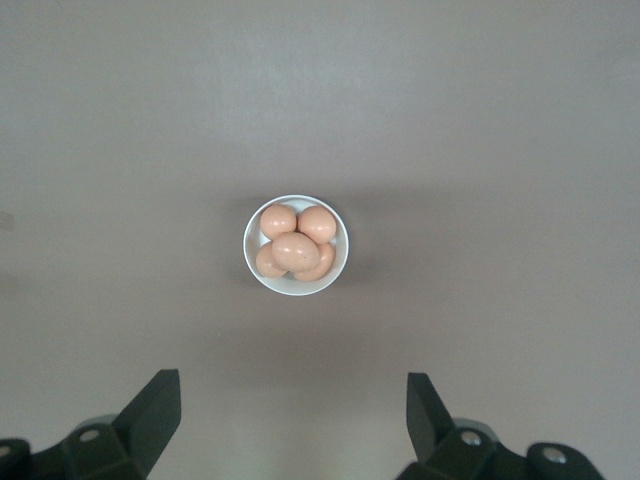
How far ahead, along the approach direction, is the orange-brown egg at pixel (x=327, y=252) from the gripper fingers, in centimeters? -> 28 cm.
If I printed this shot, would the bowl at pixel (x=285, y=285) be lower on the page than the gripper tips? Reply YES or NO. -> NO.
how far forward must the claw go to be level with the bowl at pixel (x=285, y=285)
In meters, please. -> 0.29 m.
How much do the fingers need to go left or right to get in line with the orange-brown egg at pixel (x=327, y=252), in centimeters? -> 2 cm right.
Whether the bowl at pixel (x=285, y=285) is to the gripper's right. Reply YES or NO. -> NO.
